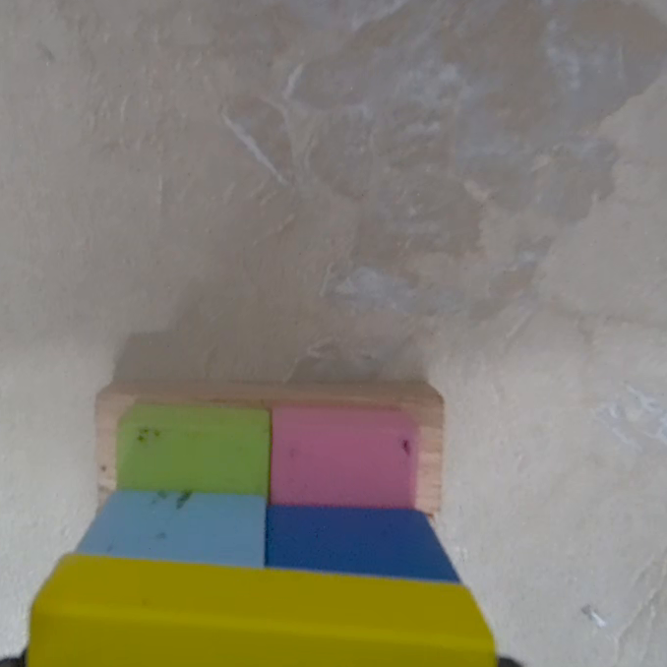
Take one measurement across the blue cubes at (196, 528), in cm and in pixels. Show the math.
Actual size ≈ 3.0 cm
Edges: (92, 522), (265, 532)
Apparent size = √((265 − 92)² + (532 − 522)²) = 173 px
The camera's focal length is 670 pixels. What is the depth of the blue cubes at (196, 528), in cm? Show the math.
Depth = focal length × actual size / apparent size = 670 × 3.0 / 173 = 11.6 cm
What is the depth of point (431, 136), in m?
0.149
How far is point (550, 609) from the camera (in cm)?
16.2
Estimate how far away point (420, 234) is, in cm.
15.2
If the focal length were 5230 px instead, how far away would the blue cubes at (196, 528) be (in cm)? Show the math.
Depth = focal length × actual size / apparent size = 5230 × 3.0 / 173 = 90.7 cm
